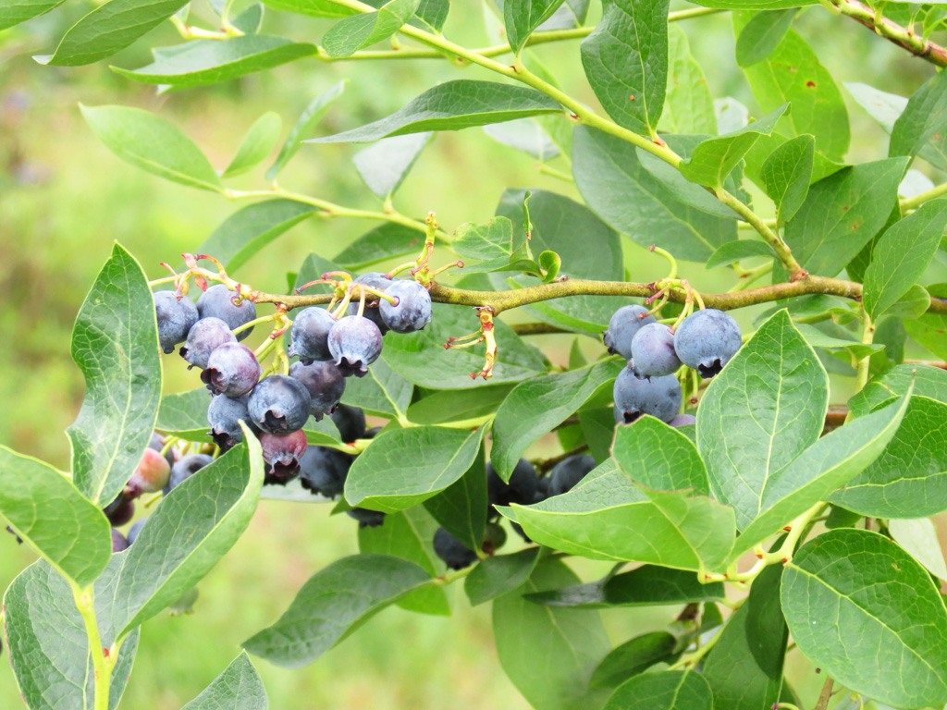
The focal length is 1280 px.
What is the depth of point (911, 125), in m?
0.34
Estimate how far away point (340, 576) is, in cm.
37.2
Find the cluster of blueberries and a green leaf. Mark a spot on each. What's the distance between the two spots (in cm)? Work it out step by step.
Cluster of blueberries: pixel (665, 359), depth ≈ 29.4 cm
Green leaf: pixel (114, 378), depth ≈ 27.7 cm
Difference across the image ≈ 12.2 cm
Depth difference = 29.4 − 27.7 = 1.7 cm
Distance = √(difference across the image² + depth difference²) = √(12.2² + 1.7²) = 12.3 cm
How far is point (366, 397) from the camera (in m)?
0.35
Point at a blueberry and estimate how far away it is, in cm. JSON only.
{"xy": [707, 341], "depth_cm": 29.0}
